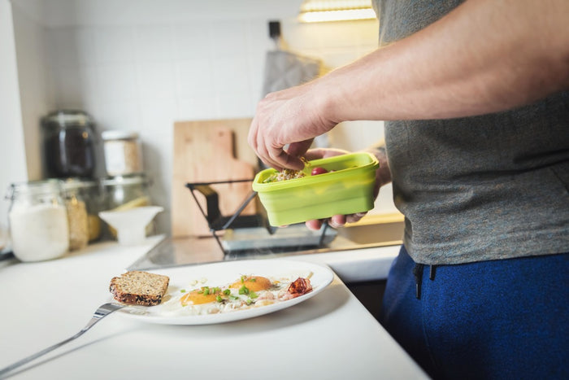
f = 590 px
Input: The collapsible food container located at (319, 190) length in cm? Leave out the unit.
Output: 15.6
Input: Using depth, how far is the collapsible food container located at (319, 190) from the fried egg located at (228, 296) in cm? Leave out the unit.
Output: 18.4
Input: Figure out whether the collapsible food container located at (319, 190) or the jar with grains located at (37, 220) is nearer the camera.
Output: collapsible food container
